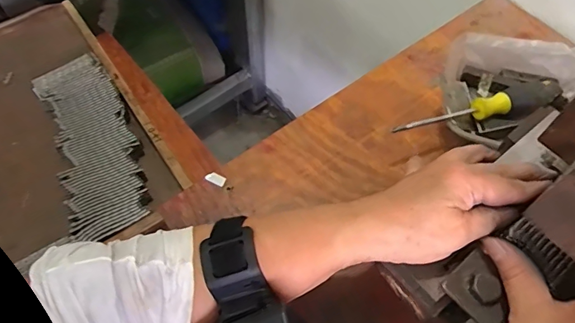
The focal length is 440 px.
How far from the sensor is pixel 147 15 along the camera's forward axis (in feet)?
3.72

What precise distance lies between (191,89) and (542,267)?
3.588ft

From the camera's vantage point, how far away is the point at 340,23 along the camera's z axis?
929mm

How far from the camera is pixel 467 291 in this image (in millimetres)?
281

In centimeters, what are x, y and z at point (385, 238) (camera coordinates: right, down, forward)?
(5.9, 4.6, 26.8)

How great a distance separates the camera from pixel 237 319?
0.886 ft

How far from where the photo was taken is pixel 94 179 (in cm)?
49.1

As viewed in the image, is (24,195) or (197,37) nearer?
(24,195)

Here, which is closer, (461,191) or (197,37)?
(461,191)

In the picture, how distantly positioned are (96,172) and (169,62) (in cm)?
71.8

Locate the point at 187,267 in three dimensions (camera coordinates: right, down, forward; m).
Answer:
(-0.063, 0.067, 0.279)

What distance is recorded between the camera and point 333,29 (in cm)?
95.8

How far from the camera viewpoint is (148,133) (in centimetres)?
52.1

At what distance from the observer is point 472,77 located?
0.48 meters

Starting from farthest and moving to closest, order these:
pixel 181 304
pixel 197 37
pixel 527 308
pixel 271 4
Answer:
pixel 197 37, pixel 271 4, pixel 181 304, pixel 527 308

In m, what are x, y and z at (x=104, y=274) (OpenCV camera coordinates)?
(-0.115, 0.071, 0.278)

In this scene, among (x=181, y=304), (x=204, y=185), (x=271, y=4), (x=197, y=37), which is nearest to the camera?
(x=181, y=304)

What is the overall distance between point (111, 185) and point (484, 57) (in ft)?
1.41

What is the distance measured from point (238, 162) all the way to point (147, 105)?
0.38m

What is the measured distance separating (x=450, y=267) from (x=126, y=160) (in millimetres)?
365

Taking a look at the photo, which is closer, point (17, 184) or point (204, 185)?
point (204, 185)

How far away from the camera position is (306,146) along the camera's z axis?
44.8 centimetres

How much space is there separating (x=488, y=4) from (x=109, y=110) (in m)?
0.48
